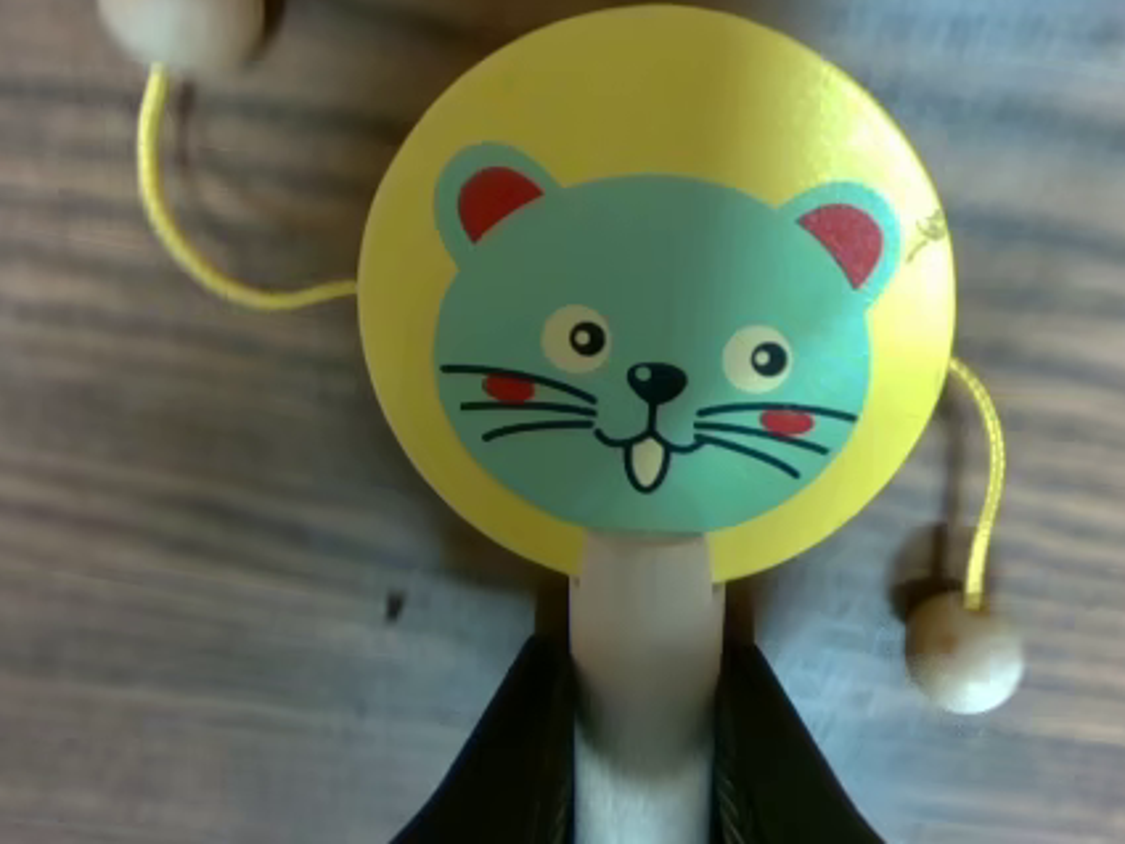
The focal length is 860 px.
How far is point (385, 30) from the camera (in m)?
0.073
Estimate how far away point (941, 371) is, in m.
0.068
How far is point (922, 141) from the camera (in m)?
0.075
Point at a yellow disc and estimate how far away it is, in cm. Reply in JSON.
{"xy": [660, 297], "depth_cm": 6.6}
